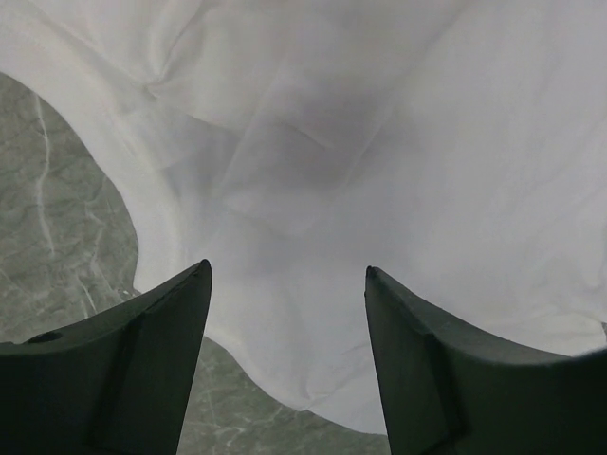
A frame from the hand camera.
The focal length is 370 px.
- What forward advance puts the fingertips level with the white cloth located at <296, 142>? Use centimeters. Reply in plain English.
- The white cloth located at <296, 142>: 8.1 cm.
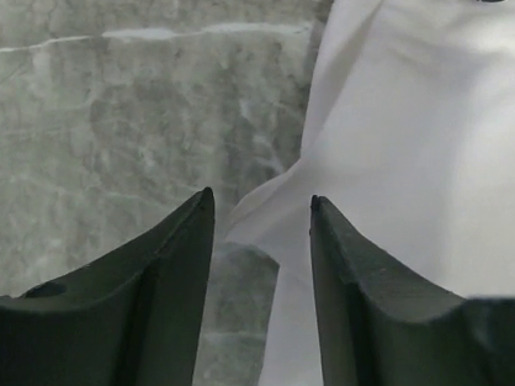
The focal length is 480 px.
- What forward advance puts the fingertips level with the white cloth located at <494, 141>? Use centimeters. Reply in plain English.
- The white cloth located at <494, 141>: 3.7 cm.
